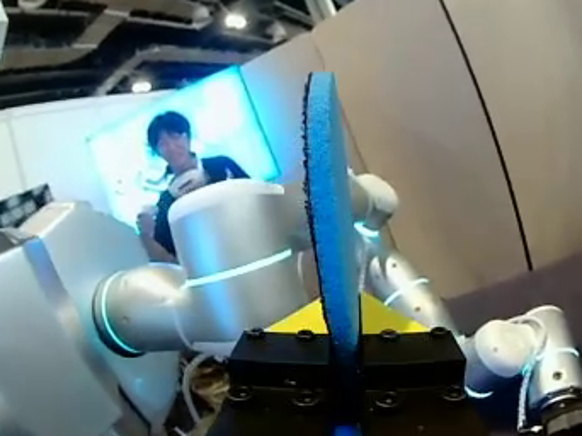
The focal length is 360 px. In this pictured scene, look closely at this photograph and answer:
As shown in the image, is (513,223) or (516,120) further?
(513,223)

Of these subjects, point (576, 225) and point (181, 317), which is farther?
point (576, 225)

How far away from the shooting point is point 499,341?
1.440ft

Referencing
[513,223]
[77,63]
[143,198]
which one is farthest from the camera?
[77,63]

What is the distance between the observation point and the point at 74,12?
3249 mm

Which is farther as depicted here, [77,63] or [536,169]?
[77,63]

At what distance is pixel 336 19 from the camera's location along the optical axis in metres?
1.693

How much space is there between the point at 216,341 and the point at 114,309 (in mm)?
173

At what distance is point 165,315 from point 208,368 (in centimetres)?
260.5

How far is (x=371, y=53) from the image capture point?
5.332 feet

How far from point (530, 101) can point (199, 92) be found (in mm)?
1680

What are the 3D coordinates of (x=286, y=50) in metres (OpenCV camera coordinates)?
(-0.047, -0.979, 1.950)

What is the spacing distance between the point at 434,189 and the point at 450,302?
931mm

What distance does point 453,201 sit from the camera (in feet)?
5.472

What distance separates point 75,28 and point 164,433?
466.4 cm

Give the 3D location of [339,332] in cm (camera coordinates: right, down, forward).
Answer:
(1.2, 3.1, 9.1)

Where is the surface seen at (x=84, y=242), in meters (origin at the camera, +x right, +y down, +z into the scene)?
(-0.309, 0.047, 0.471)

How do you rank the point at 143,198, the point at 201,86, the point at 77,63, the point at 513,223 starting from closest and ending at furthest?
the point at 513,223 < the point at 201,86 < the point at 143,198 < the point at 77,63

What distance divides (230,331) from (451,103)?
4.895ft

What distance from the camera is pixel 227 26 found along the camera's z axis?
505.4 centimetres

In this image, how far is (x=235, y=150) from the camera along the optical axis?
1898mm

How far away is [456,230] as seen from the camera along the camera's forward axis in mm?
1732

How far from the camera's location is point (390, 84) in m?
1.630
